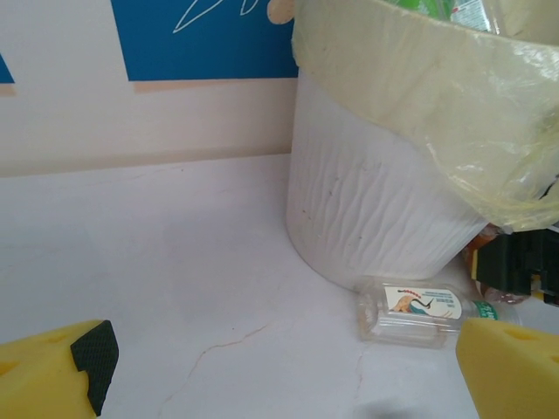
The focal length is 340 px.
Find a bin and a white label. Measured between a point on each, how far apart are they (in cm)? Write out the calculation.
Bin: at (376, 219), depth ≈ 29.7 cm
White label: at (418, 307), depth ≈ 33.4 cm
Difference in the image plane ≈ 10.2 cm
Depth difference = 33.4 - 29.7 = 3.7 cm
Distance = √(difference in the image plane² + depth difference²) = √(10.2² + 3.7²) = 10.9 cm
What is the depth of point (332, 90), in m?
0.248
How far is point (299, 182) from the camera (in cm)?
35.7
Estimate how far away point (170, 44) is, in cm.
40.7
